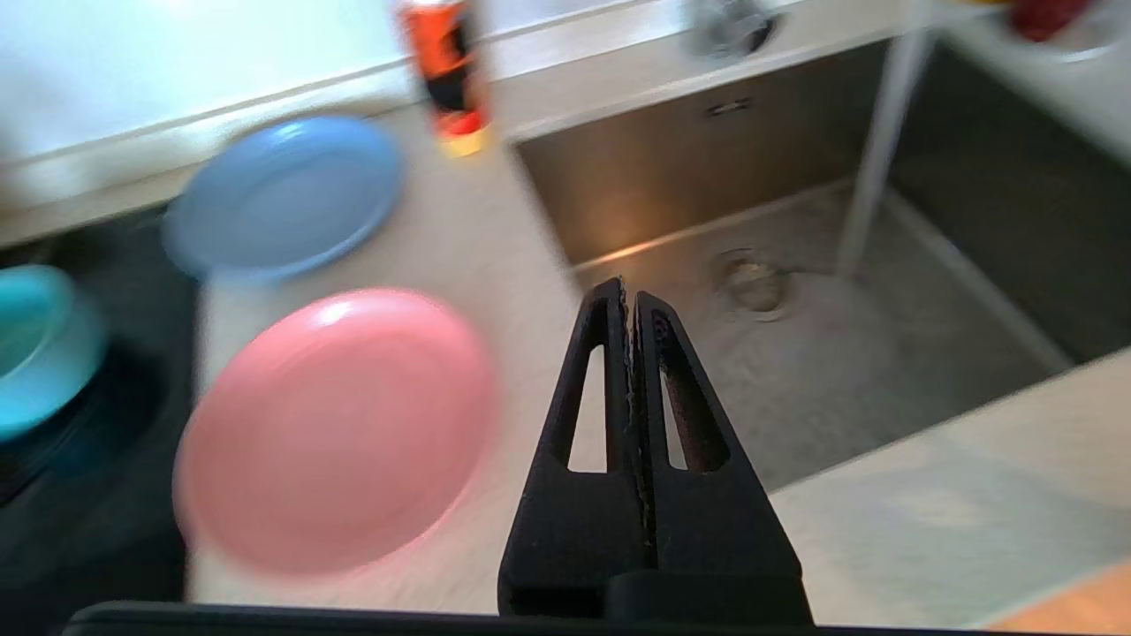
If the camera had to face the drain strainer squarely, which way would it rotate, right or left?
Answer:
Right.
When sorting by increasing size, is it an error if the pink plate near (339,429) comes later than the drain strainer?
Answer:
No.
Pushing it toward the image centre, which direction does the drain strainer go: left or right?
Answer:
Left.
